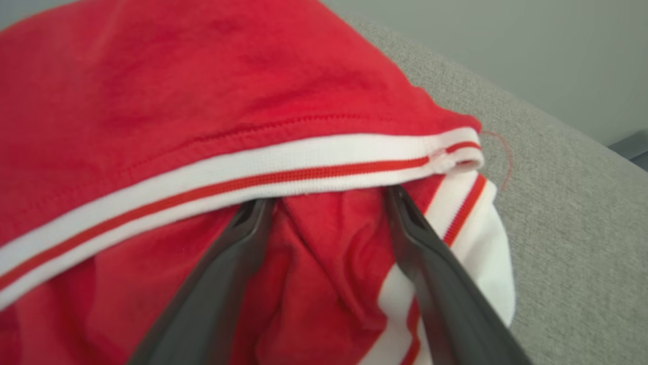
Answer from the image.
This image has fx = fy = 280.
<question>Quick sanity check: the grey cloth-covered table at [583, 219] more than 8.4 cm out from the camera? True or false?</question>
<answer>true</answer>
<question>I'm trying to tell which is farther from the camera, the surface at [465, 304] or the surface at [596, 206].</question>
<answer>the surface at [596, 206]</answer>
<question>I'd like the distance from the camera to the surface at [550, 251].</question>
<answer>12.2 cm</answer>
